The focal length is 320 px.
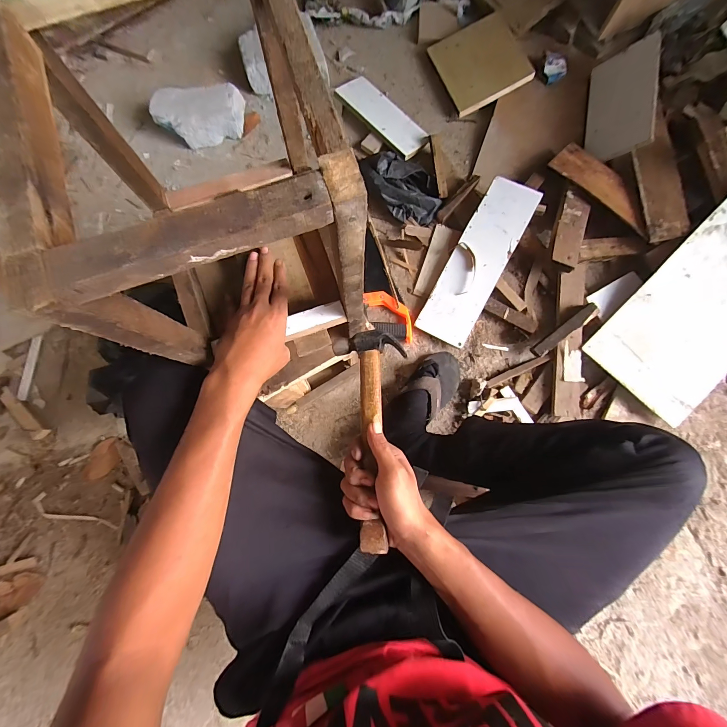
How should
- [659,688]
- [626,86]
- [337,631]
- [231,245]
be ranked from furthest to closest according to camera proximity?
[626,86]
[659,688]
[337,631]
[231,245]

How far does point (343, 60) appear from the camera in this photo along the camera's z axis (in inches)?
34.22

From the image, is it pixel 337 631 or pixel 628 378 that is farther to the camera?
pixel 628 378

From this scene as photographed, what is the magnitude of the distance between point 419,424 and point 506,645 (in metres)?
0.389

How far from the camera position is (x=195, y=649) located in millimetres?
666

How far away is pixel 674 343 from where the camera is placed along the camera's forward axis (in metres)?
0.681

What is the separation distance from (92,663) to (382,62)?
1.266m

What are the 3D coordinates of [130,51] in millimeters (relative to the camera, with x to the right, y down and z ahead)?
(-661, -886, 897)

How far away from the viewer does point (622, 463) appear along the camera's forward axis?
434 mm

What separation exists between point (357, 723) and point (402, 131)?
3.414 feet

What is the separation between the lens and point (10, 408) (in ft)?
2.310

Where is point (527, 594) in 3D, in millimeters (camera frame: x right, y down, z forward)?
(195, 275, 376)

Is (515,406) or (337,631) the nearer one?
(337,631)

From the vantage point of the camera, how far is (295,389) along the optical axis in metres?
0.667

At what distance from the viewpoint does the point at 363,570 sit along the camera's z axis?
1.147 feet

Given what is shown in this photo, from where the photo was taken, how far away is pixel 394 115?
2.697 ft

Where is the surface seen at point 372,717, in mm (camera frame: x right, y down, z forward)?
(7, 282, 252)

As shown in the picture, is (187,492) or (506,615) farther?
(506,615)

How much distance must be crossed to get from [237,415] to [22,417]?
0.743 meters

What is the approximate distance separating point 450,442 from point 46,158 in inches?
24.00

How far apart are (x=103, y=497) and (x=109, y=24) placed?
4.069ft

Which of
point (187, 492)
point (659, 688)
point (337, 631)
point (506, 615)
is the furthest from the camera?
point (659, 688)

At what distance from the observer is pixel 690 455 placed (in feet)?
1.374
